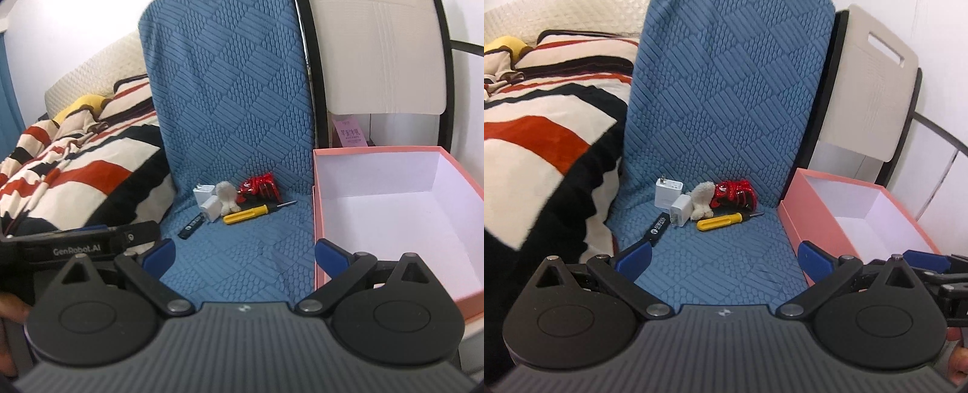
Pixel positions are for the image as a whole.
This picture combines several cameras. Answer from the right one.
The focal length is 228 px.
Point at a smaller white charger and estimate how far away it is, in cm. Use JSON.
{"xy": [681, 214], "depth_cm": 39.6}
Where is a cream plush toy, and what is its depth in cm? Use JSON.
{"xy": [702, 201], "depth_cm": 42.4}
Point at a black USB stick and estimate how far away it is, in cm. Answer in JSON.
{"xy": [658, 231], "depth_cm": 37.8}
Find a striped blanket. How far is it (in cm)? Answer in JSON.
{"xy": [544, 121], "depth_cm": 25.4}
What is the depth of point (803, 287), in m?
0.348
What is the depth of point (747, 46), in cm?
35.3
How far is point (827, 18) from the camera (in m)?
0.319
